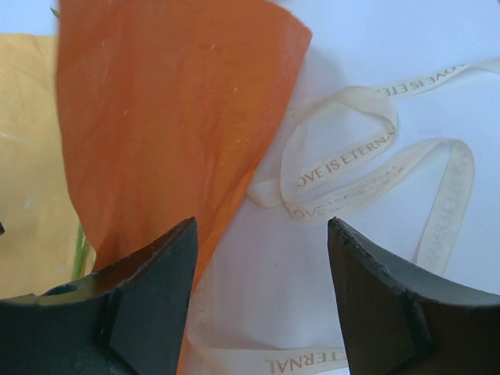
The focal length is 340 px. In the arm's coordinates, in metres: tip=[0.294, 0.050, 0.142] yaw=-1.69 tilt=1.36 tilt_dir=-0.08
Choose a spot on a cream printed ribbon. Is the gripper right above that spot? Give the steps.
Cream printed ribbon: pixel (274, 192)
Going straight down, the gripper lands at: (286, 283)
Error right in the image ≈ -0.008 m
Error up in the image ≈ 0.079 m
Image right, in the arm's axes = (cos(yaw), sin(yaw)) = (cos(-1.69), sin(-1.69)) = (-0.119, -0.993)
Image up, in the arm's axes = (-sin(yaw), cos(yaw)) = (0.993, -0.119)
Move = error right × image right + error up × image up = -0.008 × (-0.119, -0.993) + 0.079 × (0.993, -0.119) = (0.079, -0.001) m
Goal = tip + move = (0.294, 0.050) + (0.079, -0.001) = (0.373, 0.049) m
Length of the move = √(0.079² + (-0.001)²) = 0.079 m
Lined up (within 0.02 m)? 0.079 ≥ 0.02, so no
